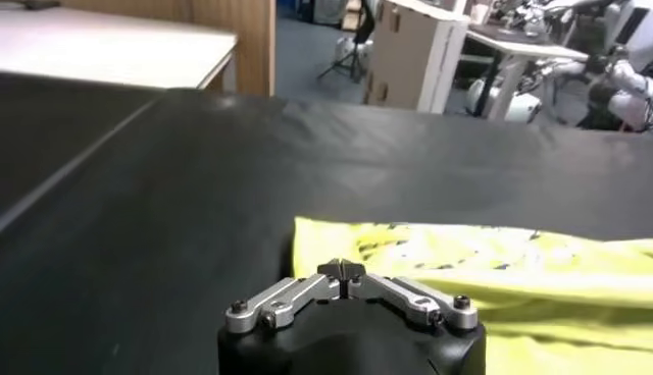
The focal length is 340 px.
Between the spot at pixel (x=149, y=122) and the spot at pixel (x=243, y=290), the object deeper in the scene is the spot at pixel (x=149, y=122).
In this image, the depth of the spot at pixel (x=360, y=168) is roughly sixteen inches.
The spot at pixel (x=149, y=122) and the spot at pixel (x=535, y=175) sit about twenty-one inches from each other.
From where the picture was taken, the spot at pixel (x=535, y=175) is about eighteen inches away.
